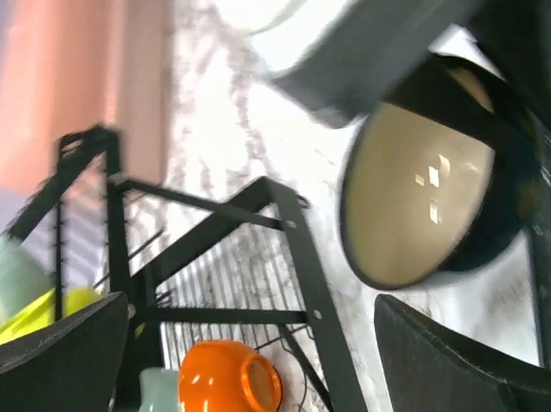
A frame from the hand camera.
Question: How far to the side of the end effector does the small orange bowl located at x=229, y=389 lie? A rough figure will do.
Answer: 0.03 m left

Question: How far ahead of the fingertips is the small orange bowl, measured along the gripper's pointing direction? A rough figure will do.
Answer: ~0.06 m

